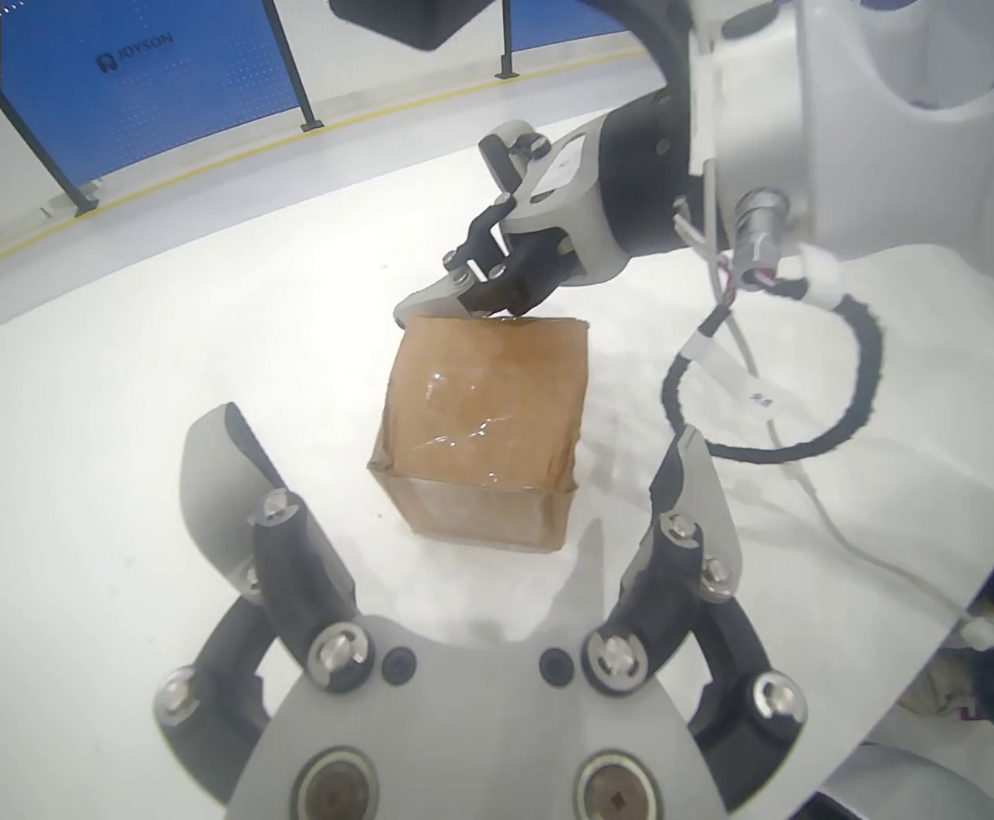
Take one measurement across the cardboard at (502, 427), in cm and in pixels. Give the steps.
Actual span ≈ 6.1 cm
Edges: (383, 414), (577, 436)
Span in the image = √((577 - 383)² + (436 - 414)²) = 195 px
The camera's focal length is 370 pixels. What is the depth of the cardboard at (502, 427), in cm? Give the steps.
Depth = focal length × actual span / span in the image = 370 × 6.1 / 195 = 11.6 cm
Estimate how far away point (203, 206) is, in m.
1.931
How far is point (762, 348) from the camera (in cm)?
24.8
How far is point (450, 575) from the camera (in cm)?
18.1
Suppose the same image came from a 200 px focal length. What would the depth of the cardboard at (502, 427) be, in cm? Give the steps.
Depth = focal length × actual span / span in the image = 200 × 6.1 / 195 = 6.3 cm
